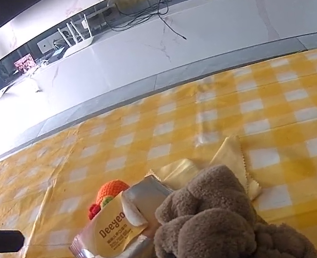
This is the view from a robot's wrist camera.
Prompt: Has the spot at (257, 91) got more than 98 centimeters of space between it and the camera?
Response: no

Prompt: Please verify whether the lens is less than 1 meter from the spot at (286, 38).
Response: no

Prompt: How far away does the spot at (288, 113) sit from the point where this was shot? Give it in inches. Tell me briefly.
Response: Along the camera's viewing axis, the spot at (288, 113) is 14.1 inches out.

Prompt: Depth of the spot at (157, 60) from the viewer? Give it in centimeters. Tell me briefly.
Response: From where the picture was taken, the spot at (157, 60) is about 168.3 centimeters away.

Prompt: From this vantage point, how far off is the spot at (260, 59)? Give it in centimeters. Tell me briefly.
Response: Relative to the camera, the spot at (260, 59) sits at a depth of 142.3 centimeters.

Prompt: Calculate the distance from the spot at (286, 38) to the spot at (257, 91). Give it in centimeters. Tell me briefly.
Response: A string stretched from the spot at (286, 38) to the spot at (257, 91) would measure 130.0 centimeters.

